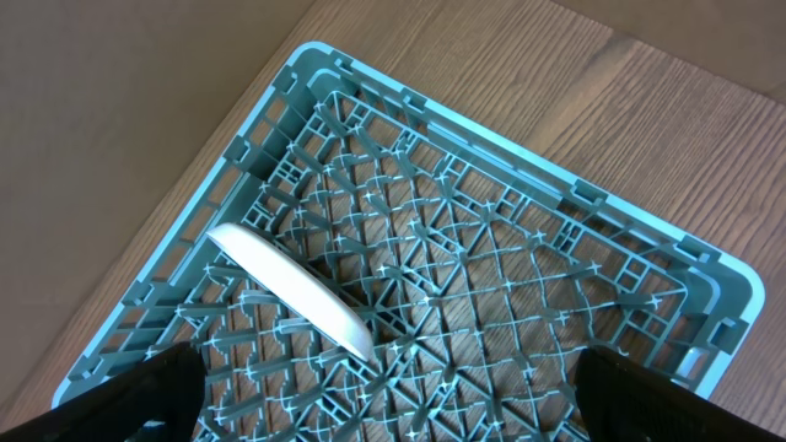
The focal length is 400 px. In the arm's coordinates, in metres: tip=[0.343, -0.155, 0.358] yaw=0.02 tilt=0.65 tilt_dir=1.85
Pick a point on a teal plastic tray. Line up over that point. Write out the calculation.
Teal plastic tray: pixel (498, 265)
Where the gripper would land: (451, 314)
Gap right in the picture: about 0.052 m
Gap up in the picture: about 0.053 m
Picture right, in the arm's axes = (cos(yaw), sin(yaw)) = (cos(0.02), sin(0.02)) = (1.000, 0.020)
Picture up, in the arm's axes = (-sin(yaw), cos(yaw)) = (-0.020, 1.000)
Move = gap right * picture right + gap up * picture up = 0.052 * (1.000, 0.020) + 0.053 * (-0.020, 1.000) = (0.051, 0.054) m
New position = tip + move = (0.343, -0.155) + (0.051, 0.054) = (0.394, -0.101) m
Distance to move = sqrt(0.051^2 + 0.054^2) = 0.074 m
Lined up already (within 0.02 m)? 0.074 >= 0.02, so no
